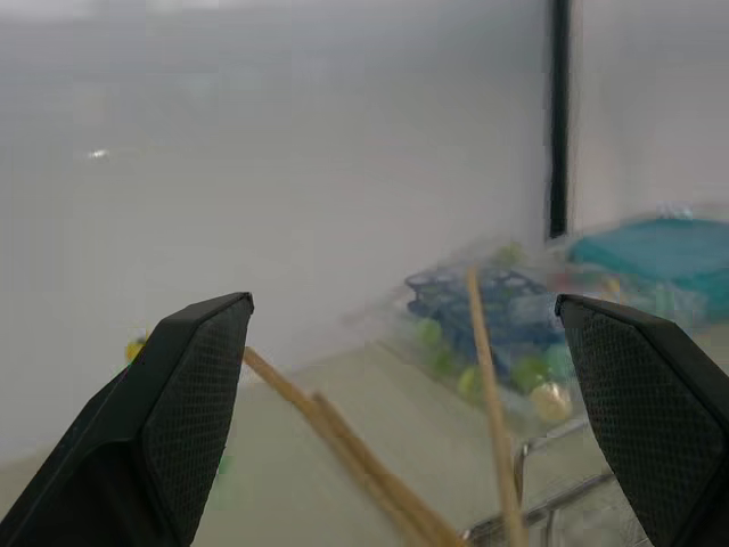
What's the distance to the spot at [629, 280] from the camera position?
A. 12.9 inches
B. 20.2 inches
B. 20.2 inches
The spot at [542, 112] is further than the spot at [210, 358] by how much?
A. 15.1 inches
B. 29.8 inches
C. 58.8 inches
B. 29.8 inches
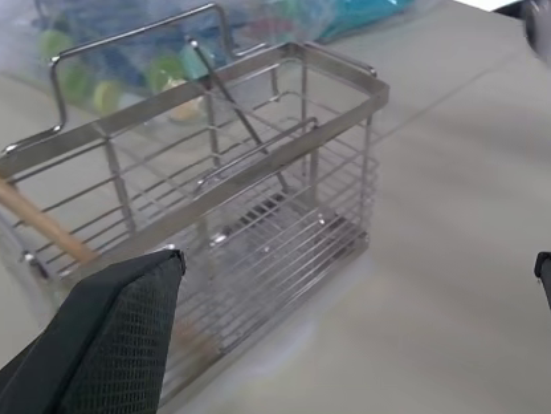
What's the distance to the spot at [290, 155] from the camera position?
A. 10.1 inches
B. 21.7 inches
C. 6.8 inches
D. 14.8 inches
A. 10.1 inches
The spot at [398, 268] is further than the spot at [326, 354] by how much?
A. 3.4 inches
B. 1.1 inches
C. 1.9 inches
C. 1.9 inches
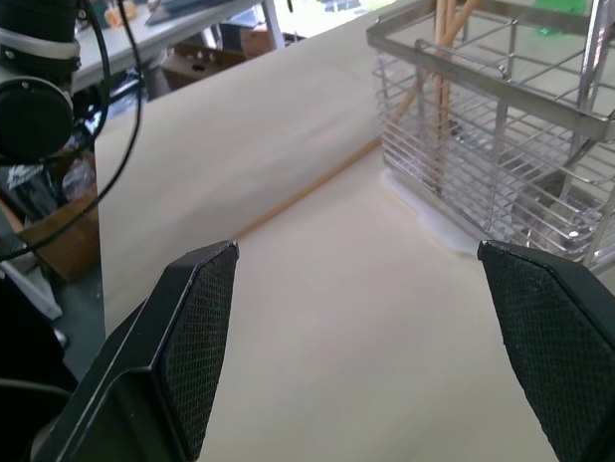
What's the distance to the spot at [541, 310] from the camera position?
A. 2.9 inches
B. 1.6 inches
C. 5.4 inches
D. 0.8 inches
A. 2.9 inches
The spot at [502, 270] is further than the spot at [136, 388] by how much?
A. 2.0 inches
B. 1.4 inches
B. 1.4 inches
